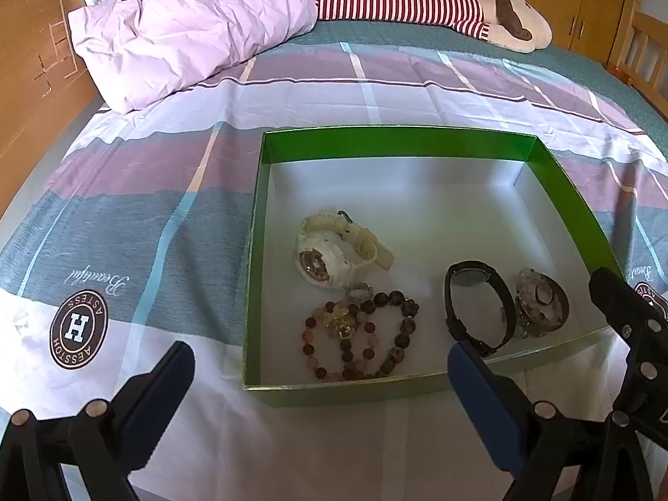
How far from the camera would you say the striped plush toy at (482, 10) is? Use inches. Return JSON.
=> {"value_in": 25.1}
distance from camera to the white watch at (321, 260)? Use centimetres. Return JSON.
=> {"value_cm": 22.4}
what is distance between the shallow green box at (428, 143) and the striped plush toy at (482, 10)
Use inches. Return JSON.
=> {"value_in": 33.3}
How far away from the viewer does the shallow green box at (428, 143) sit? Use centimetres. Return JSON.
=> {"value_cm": 26.3}
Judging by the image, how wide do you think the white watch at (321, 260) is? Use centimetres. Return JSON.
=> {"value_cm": 6.5}
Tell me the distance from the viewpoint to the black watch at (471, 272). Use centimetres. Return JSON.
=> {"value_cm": 22.4}
